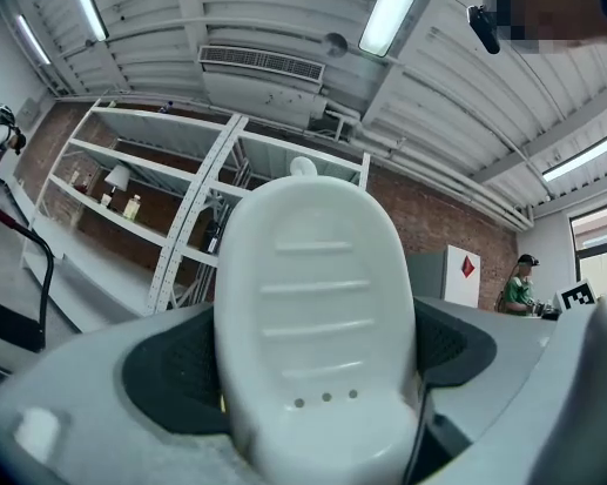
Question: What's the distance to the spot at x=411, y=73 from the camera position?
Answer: 0.91 m.

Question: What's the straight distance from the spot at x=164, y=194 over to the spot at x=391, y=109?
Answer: 2.46 m.

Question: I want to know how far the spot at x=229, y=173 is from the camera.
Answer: 1.53 m.

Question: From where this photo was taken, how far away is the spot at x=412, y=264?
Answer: 1.49 m.

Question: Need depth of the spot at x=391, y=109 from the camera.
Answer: 1.38 m.

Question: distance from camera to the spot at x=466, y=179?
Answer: 1.50 m.

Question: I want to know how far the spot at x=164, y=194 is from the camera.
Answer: 1.47 m.

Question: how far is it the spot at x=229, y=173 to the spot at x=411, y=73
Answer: 1.88 m.

